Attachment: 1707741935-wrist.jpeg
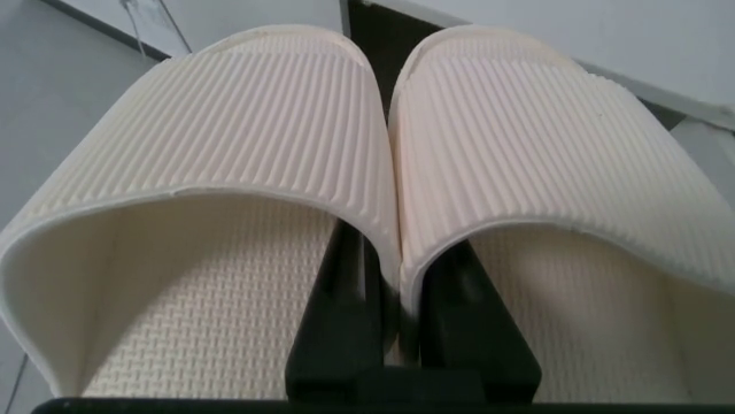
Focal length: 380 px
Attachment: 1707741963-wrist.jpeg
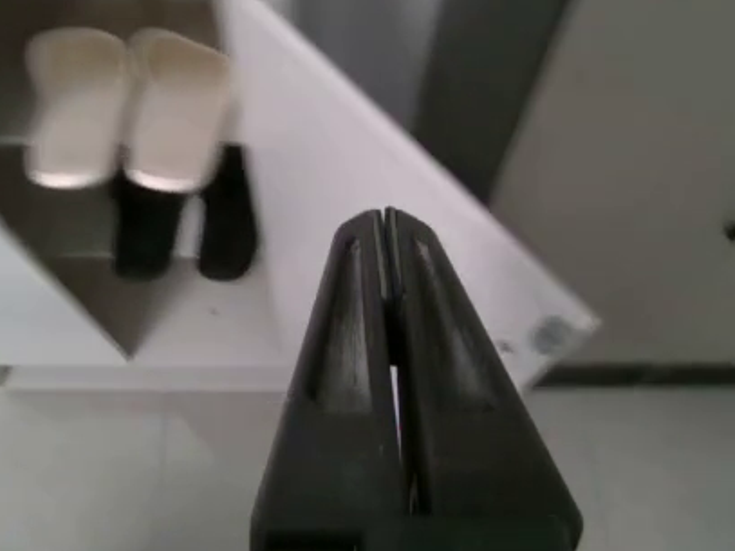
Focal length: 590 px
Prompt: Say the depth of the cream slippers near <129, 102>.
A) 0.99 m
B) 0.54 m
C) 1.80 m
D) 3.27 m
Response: B) 0.54 m

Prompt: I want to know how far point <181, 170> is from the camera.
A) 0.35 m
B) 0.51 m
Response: B) 0.51 m

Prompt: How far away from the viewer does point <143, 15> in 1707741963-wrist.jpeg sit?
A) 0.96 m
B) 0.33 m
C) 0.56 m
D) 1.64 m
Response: C) 0.56 m

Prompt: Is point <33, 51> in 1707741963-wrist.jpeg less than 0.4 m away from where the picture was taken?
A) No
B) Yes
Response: A) No

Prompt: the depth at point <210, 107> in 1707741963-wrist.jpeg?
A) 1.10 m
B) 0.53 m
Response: B) 0.53 m

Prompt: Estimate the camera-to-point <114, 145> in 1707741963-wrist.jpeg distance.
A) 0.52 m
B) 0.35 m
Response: A) 0.52 m

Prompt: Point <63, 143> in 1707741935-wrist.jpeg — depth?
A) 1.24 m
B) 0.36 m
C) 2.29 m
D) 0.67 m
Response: A) 1.24 m

